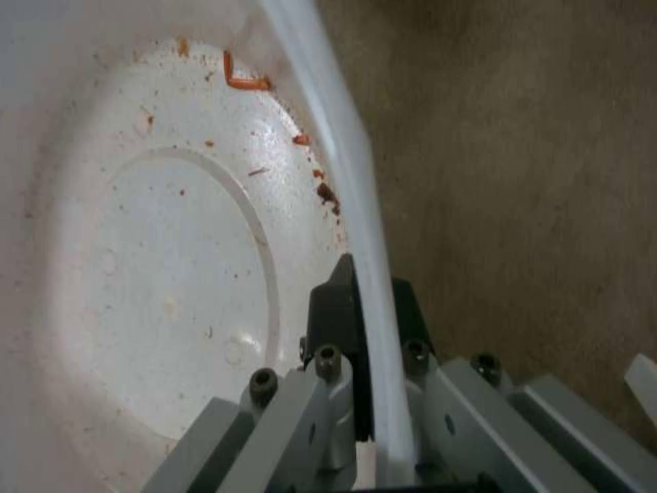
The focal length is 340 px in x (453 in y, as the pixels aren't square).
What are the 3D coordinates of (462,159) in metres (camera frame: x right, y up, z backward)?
(0.276, 0.139, -0.691)

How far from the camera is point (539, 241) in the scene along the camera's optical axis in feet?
2.244

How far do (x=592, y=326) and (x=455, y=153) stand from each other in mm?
398

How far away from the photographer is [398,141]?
722 mm

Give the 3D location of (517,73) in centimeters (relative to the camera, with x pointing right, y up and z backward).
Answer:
(35.6, 25.0, -62.9)

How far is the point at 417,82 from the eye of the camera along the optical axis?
686 millimetres

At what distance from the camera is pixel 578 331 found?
708 mm

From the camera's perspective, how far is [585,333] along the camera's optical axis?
0.706 metres

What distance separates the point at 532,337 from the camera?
735mm

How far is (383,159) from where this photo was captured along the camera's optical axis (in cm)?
73.6

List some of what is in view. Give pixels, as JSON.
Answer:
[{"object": "white container", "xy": [172, 240]}]

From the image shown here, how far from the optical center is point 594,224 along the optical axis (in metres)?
0.654

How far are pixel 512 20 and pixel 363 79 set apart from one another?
28.9cm

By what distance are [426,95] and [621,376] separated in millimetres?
599

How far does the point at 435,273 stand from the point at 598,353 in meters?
0.354
